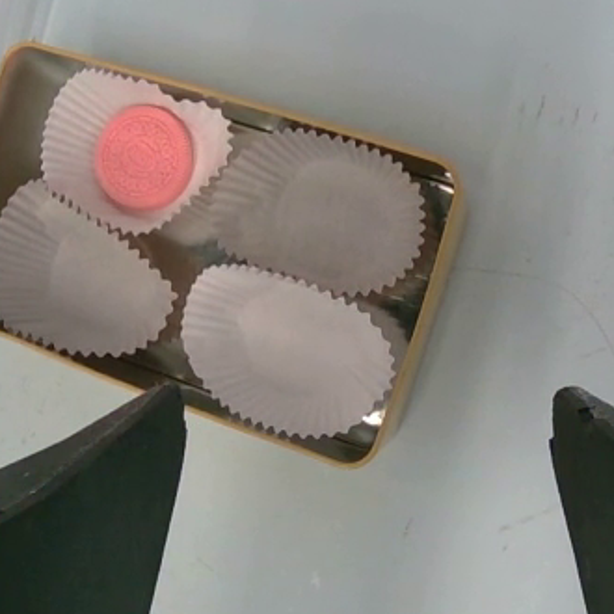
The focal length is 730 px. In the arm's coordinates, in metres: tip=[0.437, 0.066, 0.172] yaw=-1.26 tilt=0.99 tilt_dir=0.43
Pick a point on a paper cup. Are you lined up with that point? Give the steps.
Paper cup: pixel (298, 361)
Where the gripper would land if it went straight down: (437, 391)
Error right in the picture ≈ -0.052 m
Error up in the picture ≈ 0.012 m
Picture right, in the arm's axes = (cos(yaw), sin(yaw)) = (cos(-1.26), sin(-1.26)) = (0.306, -0.952)
Picture up, in the arm's axes = (-sin(yaw), cos(yaw)) = (0.952, 0.306)
Move = error right × picture right + error up × picture up = -0.052 × (0.306, -0.952) + 0.012 × (0.952, 0.306) = (-0.004, 0.053) m
Goal = tip + move = (0.437, 0.066) + (-0.004, 0.053) = (0.433, 0.119) m
Length of the move = √((-0.004)² + 0.053²) = 0.053 m
Lined up (within 0.02 m)? 0.053 ≥ 0.02, so no
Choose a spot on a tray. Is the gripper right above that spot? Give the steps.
Tray: pixel (34, 71)
Where the gripper would land if it went straight down: (437, 391)
Error right in the picture ≈ -0.157 m
Error up in the picture ≈ 0.131 m
Picture right, in the arm's axes = (cos(yaw), sin(yaw)) = (cos(-1.26), sin(-1.26)) = (0.306, -0.952)
Picture up, in the arm's axes = (-sin(yaw), cos(yaw)) = (0.952, 0.306)
Move = error right × picture right + error up × picture up = -0.157 × (0.306, -0.952) + 0.131 × (0.952, 0.306) = (0.077, 0.190) m
Goal = tip + move = (0.437, 0.066) + (0.077, 0.190) = (0.514, 0.256) m
Length of the move = √(0.077² + 0.190²) = 0.205 m
Lined up (within 0.02 m)? 0.205 ≥ 0.02, so no
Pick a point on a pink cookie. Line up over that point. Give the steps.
Pink cookie: pixel (146, 146)
Where the gripper would land if it went straight down: (437, 391)
Error right in the picture ≈ -0.117 m
Error up in the picture ≈ 0.103 m
Picture right, in the arm's axes = (cos(yaw), sin(yaw)) = (cos(-1.26), sin(-1.26)) = (0.306, -0.952)
Picture up, in the arm's axes = (-sin(yaw), cos(yaw)) = (0.952, 0.306)
Move = error right × picture right + error up × picture up = -0.117 × (0.306, -0.952) + 0.103 × (0.952, 0.306) = (0.062, 0.143) m
Goal = tip + move = (0.437, 0.066) + (0.062, 0.143) = (0.499, 0.209) m
Length of the move = √(0.062² + 0.143²) = 0.156 m
Lined up before the move (within 0.02 m)? 0.156 ≥ 0.02, so no
